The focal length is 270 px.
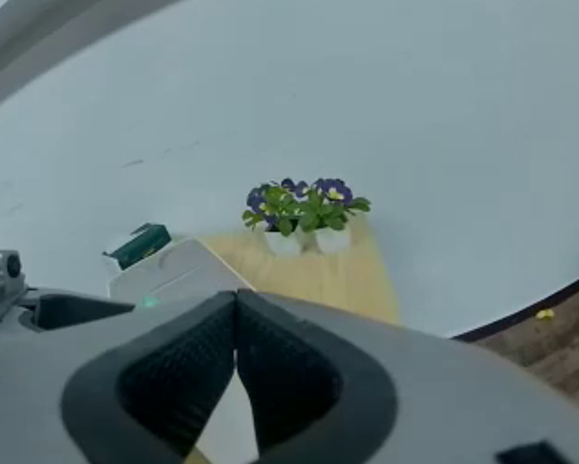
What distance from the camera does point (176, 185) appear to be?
2.236 feet

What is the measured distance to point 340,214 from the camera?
1.597 feet

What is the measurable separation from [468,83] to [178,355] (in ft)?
2.508

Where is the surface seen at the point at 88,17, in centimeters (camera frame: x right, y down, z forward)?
(-49.8, -51.9, 43.4)

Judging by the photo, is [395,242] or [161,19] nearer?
[161,19]

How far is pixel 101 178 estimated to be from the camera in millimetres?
673

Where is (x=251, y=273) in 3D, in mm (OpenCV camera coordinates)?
(-75, 84, 562)

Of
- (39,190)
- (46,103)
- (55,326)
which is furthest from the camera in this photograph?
(39,190)

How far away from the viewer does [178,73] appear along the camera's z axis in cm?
53.1

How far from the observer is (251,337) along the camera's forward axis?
0.336 ft

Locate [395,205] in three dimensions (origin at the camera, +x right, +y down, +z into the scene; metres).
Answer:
(0.275, -0.061, 0.713)

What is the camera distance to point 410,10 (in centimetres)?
47.0

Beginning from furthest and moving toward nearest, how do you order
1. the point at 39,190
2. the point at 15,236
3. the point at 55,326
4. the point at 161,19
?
the point at 15,236, the point at 39,190, the point at 161,19, the point at 55,326

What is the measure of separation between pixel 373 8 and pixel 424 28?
0.128m

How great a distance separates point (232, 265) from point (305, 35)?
1.726ft

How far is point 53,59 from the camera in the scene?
1.587ft

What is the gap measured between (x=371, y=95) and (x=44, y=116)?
91.8cm

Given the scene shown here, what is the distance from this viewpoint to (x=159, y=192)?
2.276ft

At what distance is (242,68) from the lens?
53.1 cm

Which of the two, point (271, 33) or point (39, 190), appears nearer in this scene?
point (271, 33)

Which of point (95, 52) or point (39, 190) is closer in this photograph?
point (95, 52)

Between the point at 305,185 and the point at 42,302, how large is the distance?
1.413 ft

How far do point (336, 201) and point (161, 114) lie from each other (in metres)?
0.467
